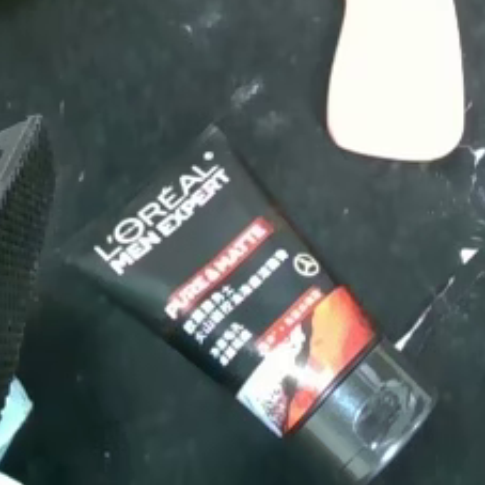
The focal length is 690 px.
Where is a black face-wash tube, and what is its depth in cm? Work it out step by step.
Location: (201, 259)
Edges: (142, 190), (373, 473)
Size in the image = sqrt((373 - 142)**2 + (473 - 190)**2) = 365 px
True size ~ 12.3 cm
Depth = focal length * true size / size in the image = 690 * 12.3 / 365 = 23.3 cm
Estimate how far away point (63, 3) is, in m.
0.275
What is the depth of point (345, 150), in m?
0.285
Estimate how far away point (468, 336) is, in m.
0.272
